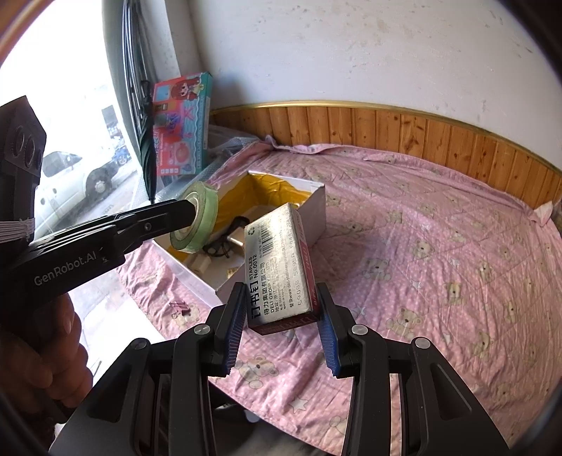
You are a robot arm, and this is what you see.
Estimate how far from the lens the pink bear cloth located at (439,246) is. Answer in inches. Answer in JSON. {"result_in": 15.9}
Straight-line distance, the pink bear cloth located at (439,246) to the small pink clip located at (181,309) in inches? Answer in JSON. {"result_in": 23.3}
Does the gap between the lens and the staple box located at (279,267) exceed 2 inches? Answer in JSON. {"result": true}
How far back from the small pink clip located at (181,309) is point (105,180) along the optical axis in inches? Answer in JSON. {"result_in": 110.6}
